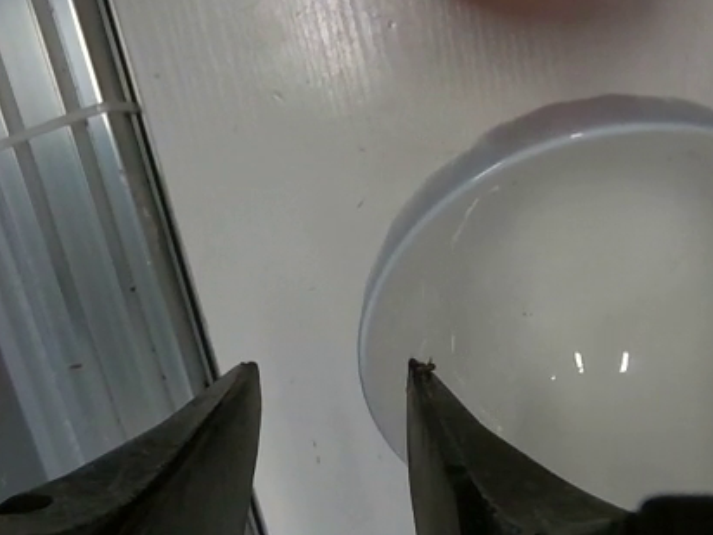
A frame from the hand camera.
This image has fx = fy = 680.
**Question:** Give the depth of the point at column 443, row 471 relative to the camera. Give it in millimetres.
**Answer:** That's 88 mm.

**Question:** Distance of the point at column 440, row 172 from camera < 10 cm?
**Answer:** No

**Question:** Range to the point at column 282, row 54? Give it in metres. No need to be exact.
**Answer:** 0.25 m or so.

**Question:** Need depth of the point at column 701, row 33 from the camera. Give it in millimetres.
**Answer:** The depth is 217 mm.

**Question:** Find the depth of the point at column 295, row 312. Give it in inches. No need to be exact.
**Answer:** Roughly 11 in from the viewpoint.

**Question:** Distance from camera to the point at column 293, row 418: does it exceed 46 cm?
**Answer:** No

